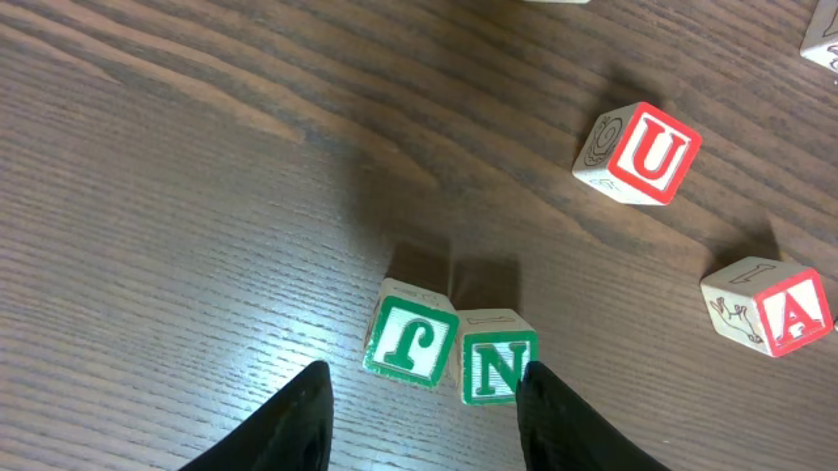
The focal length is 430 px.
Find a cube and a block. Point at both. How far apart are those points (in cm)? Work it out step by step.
Cube: pixel (411, 332), depth ≈ 15.7 cm
Block: pixel (633, 164), depth ≈ 16.0 cm
Offset across the image ≈ 10.5 cm
Depth offset = 16.0 − 15.7 = 0.3 cm
Distance = √(offset across the image² + depth offset²) = √(10.5² + 0.3²) = 10.5 cm
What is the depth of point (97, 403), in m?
0.18
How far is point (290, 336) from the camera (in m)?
0.18
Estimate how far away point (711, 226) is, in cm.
19.9
